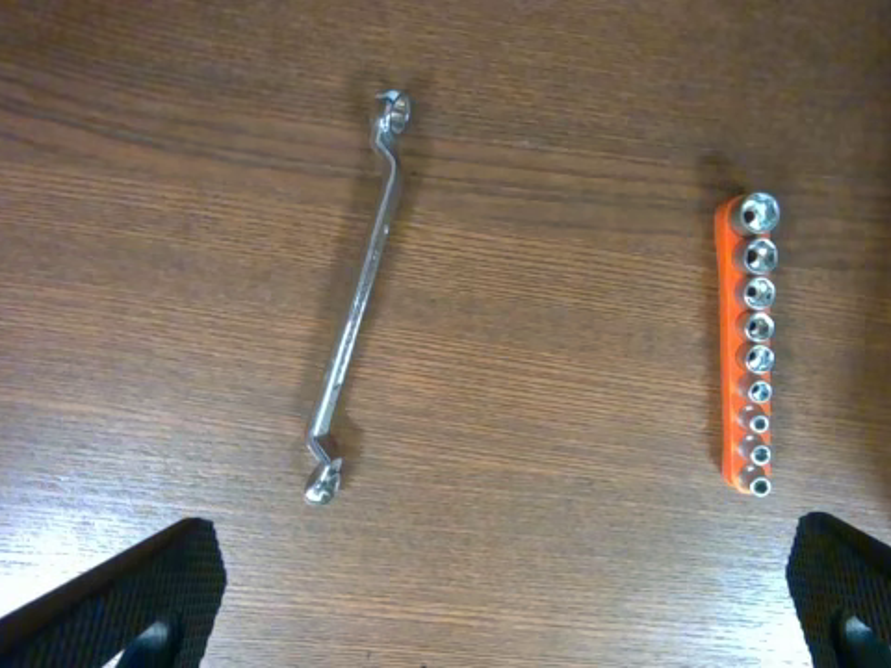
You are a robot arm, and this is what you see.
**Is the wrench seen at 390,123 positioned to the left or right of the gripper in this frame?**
For the wrench seen at 390,123, it's left.

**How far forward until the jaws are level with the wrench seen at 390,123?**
0.173 m or so.

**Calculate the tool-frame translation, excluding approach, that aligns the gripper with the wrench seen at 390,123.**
It's 0.046 m left and 0.044 m up in the gripper's frame.

